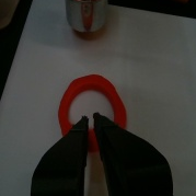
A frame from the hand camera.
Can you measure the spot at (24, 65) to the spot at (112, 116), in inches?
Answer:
Somewhere around 3.8 in.
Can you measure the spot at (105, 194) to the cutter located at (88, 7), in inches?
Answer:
Somewhere around 4.9 in.
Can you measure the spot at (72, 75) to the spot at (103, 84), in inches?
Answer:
Somewhere around 1.3 in.
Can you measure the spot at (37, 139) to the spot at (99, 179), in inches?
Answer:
Somewhere around 2.2 in.
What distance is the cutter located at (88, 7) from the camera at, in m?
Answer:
Approximately 0.160 m.
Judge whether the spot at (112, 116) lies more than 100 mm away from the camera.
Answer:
Yes
